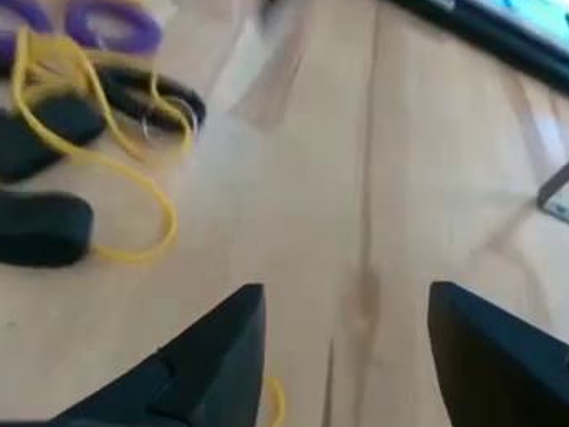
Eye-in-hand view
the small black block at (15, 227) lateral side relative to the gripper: Left.
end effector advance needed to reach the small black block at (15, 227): 6.7cm.
